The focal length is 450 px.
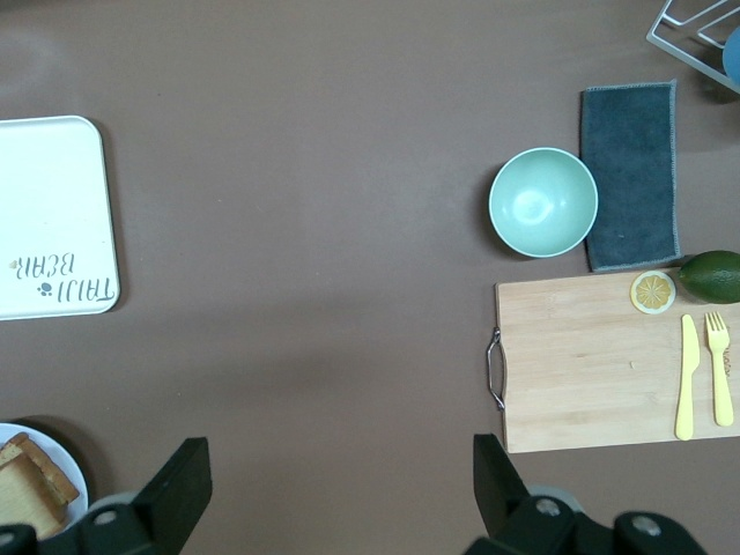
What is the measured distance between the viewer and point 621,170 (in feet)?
1.923

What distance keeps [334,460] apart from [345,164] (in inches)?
16.16

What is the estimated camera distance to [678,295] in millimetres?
590

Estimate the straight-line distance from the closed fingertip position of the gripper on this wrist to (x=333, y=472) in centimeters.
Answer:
51.5

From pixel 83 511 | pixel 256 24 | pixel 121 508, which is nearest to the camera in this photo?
pixel 121 508

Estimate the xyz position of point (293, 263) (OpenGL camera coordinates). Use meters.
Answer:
(-0.108, 0.022, -0.608)

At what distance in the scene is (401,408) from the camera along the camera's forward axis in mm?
621

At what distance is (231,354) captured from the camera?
620 millimetres

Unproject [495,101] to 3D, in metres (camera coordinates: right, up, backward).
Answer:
(0.161, 0.234, -0.586)

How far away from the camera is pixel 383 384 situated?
0.619m

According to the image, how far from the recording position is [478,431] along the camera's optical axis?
2.037 ft

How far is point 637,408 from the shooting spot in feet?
1.985

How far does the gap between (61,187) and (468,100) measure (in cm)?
56.2

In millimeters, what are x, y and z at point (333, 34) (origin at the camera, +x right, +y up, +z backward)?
(-51, 321, -583)

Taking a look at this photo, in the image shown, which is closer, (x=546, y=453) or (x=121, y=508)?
(x=121, y=508)

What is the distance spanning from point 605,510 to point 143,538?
0.705m

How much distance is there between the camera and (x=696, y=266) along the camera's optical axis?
21.39 inches

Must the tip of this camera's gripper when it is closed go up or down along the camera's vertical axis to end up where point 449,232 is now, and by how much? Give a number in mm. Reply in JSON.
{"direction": "up", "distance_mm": 122}

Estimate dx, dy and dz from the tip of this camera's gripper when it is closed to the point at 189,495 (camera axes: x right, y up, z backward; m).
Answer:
(-0.044, -0.004, 0.032)

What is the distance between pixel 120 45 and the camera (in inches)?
23.23

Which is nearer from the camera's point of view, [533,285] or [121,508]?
[121,508]

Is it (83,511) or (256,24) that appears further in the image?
(83,511)

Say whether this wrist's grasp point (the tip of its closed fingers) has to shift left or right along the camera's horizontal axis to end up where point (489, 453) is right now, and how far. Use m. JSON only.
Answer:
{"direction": "right", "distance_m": 0.045}

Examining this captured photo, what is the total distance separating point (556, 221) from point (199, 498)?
21.46 inches

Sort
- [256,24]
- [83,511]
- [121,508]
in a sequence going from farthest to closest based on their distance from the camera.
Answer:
[83,511]
[256,24]
[121,508]

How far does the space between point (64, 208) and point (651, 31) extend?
812 millimetres

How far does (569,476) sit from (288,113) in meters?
0.630
